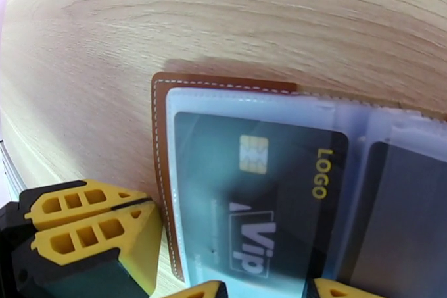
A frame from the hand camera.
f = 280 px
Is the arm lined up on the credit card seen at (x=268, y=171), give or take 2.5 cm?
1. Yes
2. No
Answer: 2
